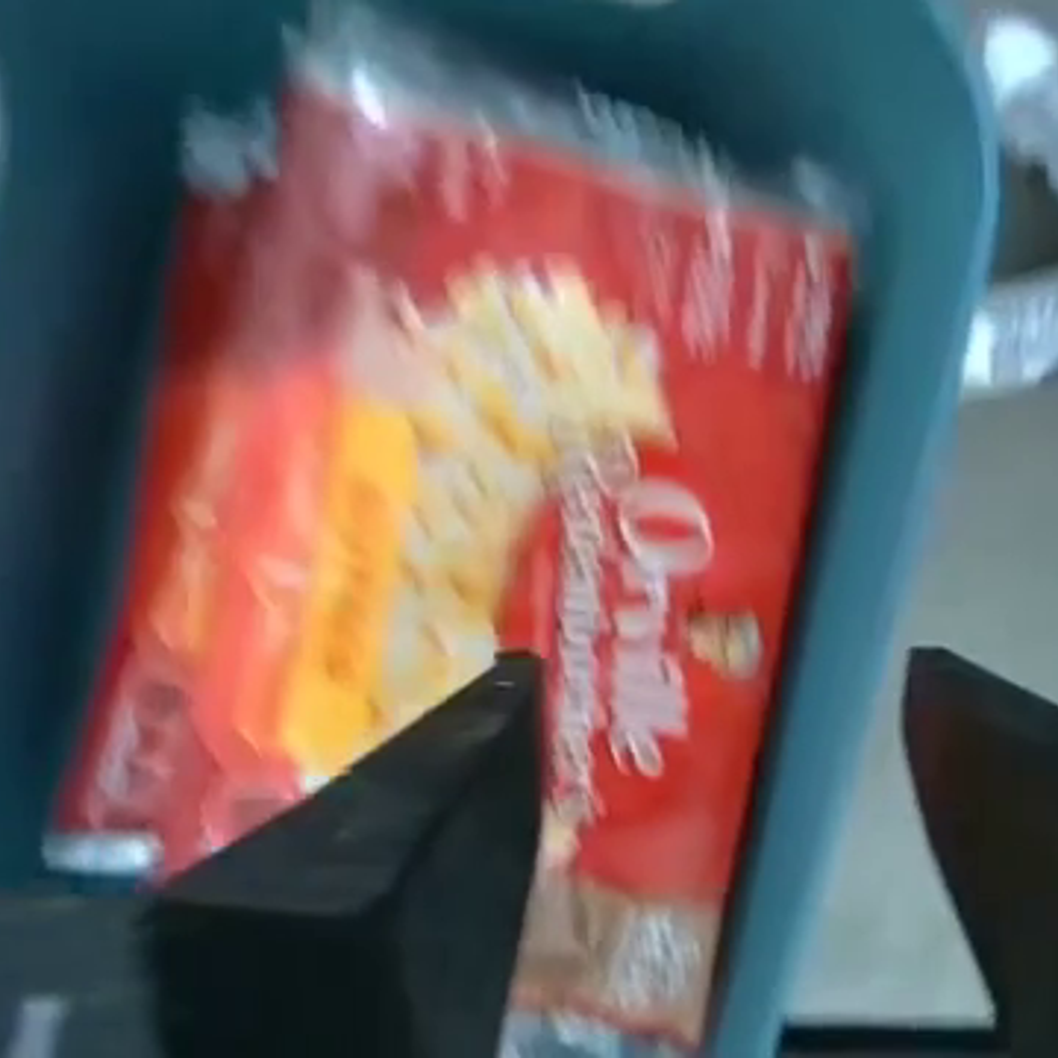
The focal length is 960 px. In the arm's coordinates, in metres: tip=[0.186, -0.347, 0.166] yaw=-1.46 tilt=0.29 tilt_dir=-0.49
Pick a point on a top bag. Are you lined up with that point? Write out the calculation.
Top bag: pixel (489, 530)
Going straight down, the gripper lands at: (635, 600)
Error right in the image ≈ -0.027 m
Error up in the image ≈ 0.013 m
Image right, in the arm's axes = (cos(yaw), sin(yaw)) = (cos(-1.46), sin(-1.46)) = (0.111, -0.994)
Image up, in the arm's axes = (-sin(yaw), cos(yaw)) = (0.994, 0.111)
Move = error right × image right + error up × image up = -0.027 × (0.111, -0.994) + 0.013 × (0.994, 0.111) = (0.010, 0.028) m
Target = tip + move = (0.186, -0.347) + (0.010, 0.028) = (0.196, -0.319) m
Length of the move = √(0.010² + 0.028²) = 0.030 m
Lined up (within 0.02 m)? 0.030 ≥ 0.02, so no
